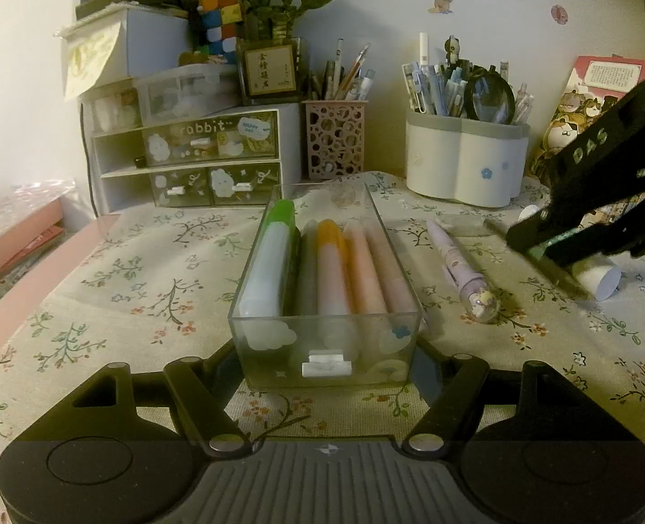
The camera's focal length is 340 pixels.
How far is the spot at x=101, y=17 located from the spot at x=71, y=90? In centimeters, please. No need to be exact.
roughly 7 centimeters

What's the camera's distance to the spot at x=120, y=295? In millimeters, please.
roughly 201 millimeters

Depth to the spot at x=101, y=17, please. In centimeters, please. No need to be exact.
roughly 19 centimeters

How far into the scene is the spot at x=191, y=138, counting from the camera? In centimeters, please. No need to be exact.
roughly 29 centimeters

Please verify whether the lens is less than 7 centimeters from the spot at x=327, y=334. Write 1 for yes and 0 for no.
0

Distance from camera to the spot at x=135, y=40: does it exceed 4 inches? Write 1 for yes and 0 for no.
1

